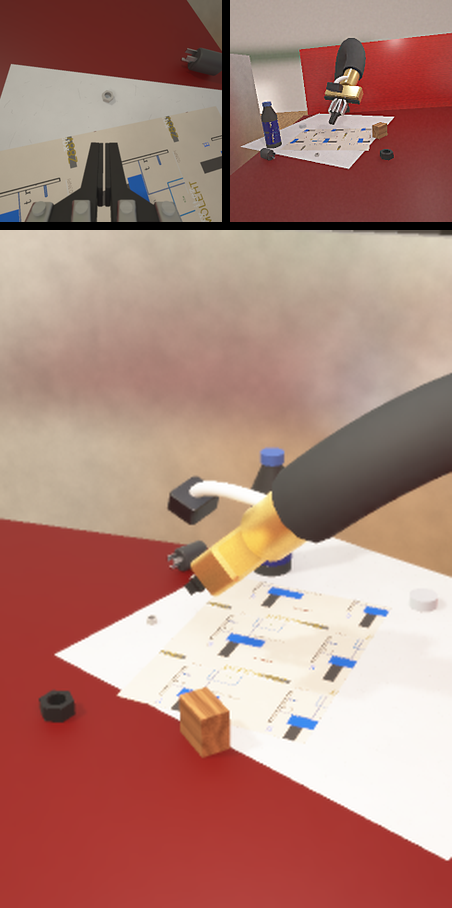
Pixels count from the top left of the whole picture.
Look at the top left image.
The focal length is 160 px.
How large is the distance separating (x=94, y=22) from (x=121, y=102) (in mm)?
137

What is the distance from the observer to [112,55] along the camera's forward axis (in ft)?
0.75

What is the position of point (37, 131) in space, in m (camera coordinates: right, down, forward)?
(-0.080, 0.022, 0.171)

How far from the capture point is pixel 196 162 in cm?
18.9

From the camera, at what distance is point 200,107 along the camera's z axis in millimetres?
220

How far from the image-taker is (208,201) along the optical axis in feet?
0.57

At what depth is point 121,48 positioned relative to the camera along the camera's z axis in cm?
23.7

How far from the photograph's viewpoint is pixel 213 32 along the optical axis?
56.5cm

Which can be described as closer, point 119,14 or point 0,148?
point 0,148

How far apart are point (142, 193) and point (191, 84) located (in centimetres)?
16.5

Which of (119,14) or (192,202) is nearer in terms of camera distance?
(192,202)

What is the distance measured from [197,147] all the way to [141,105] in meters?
0.08

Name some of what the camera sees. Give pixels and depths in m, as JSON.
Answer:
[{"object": "nut", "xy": [108, 93], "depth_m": 0.200}, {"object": "plug", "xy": [205, 61], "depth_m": 0.218}]

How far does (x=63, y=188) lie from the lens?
155 mm

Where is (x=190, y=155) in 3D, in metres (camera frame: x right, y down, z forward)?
(0.094, 0.053, 0.192)

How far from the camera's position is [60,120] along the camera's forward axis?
180 mm

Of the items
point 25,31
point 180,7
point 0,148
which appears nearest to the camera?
point 0,148

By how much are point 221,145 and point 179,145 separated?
2.25 inches
